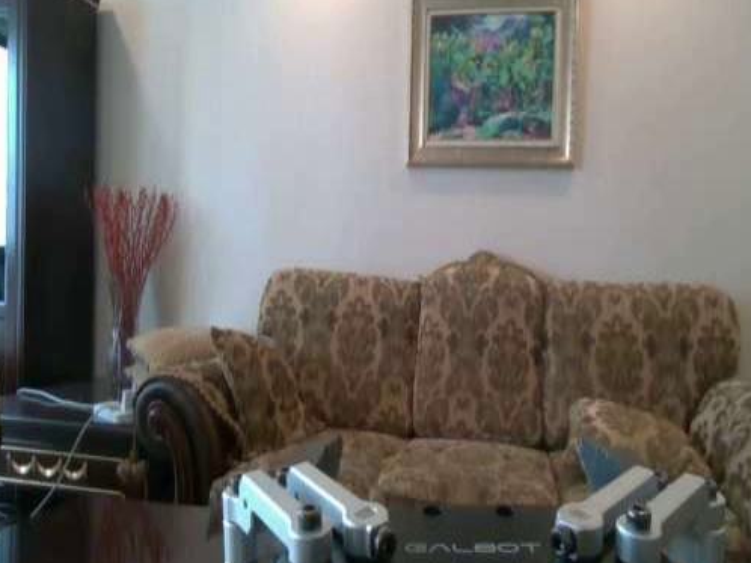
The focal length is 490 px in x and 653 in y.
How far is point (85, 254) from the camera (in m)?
2.66
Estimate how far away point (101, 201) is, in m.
2.44
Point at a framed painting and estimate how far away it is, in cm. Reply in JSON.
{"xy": [495, 47], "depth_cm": 233.4}
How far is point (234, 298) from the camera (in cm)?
257.0
